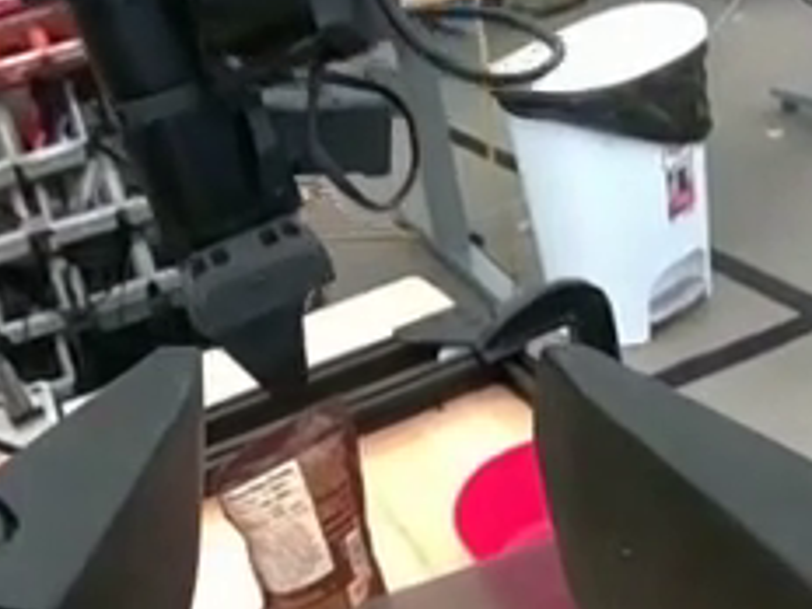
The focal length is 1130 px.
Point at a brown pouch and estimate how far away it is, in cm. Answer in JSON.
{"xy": [295, 502], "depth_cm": 52.5}
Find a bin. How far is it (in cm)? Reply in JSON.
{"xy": [614, 120], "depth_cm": 213.5}
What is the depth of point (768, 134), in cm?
316.6
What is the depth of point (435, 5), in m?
2.308
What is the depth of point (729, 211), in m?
2.793
